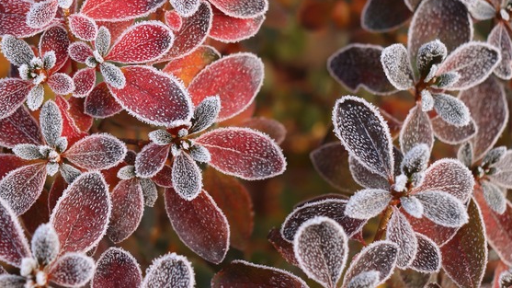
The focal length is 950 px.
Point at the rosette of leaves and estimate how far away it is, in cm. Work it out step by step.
Pixel: (392, 189)
Edge pixels: (333, 117), (454, 229)
Size in pixels = sqrt((454 - 333)^2 + (229 - 117)^2) = 165 px
Actual size ≈ 4.3 cm
Depth = focal length * actual size / size in pixels = 950 * 4.3 / 165 = 24.8 cm
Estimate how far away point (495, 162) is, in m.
0.272
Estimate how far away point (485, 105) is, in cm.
28.2
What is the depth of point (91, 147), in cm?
25.1
